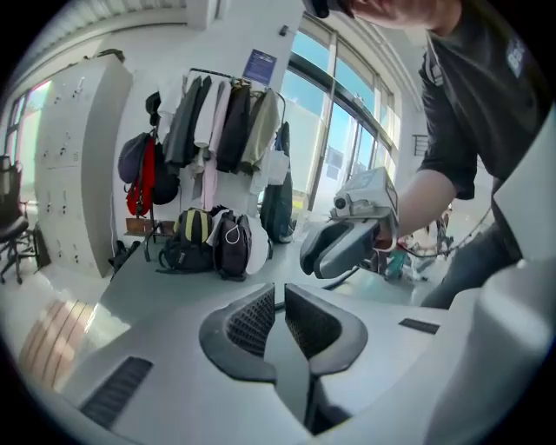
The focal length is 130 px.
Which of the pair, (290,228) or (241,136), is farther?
(290,228)

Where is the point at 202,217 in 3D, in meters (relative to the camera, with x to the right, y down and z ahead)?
(-0.507, -0.022, 0.802)

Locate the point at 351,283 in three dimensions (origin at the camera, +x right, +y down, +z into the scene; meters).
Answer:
(0.656, 0.570, 1.034)

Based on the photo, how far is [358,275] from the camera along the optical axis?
1173mm

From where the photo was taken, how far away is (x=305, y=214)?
6.013 ft

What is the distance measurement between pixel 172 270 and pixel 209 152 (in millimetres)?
814

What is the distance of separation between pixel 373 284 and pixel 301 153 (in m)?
1.997

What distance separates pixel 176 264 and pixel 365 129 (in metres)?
3.866

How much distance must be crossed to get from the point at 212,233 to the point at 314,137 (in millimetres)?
2113

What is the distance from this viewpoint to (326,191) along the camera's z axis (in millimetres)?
2335

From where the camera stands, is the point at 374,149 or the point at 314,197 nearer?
the point at 314,197

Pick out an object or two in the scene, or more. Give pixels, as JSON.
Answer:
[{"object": "coat rack", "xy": [207, 71]}]

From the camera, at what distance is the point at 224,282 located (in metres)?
0.798

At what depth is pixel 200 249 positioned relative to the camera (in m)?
0.798

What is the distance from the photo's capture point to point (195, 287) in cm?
67.8

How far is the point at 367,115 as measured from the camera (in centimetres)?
209.4

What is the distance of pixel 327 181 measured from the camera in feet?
7.445

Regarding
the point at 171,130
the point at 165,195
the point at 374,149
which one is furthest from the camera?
the point at 374,149
